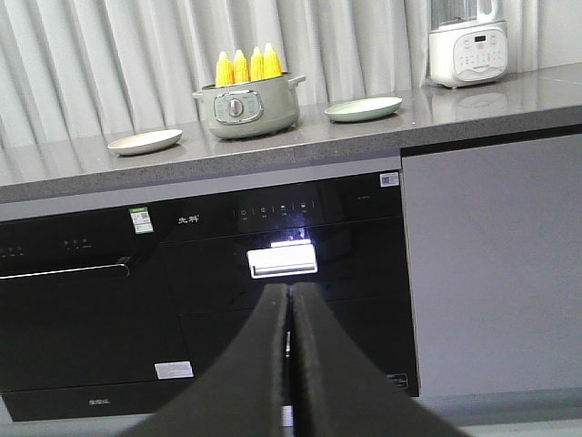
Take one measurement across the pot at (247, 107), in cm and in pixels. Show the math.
Physical span ≈ 23.2 cm
Endpoints: (205, 115), (297, 99)
Span in the image = √((297 - 205)² + (115 - 99)²) = 93 px
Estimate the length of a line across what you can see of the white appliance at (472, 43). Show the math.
Physical span ≈ 21.5 cm
Endpoints: (429, 43), (506, 43)
Span in the image = 506 - 429 = 77 px
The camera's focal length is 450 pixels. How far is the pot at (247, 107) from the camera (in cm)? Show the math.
Distance from the camera = focal length × physical span / span in the image = 450 × 23.2 / 93 = 112.3 cm
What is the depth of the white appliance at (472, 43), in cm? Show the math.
Distance from the camera = focal length × physical span / span in the image = 450 × 21.5 / 77 = 125.6 cm
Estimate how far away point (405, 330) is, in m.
1.13
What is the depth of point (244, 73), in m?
1.22
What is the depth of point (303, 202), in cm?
103.0
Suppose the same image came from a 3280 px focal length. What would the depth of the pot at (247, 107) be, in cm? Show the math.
Distance from the camera = focal length × physical span / span in the image = 3280 × 23.2 / 93 = 818.2 cm
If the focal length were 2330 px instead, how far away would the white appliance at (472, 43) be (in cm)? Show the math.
Distance from the camera = focal length × physical span / span in the image = 2330 × 21.5 / 77 = 650.6 cm
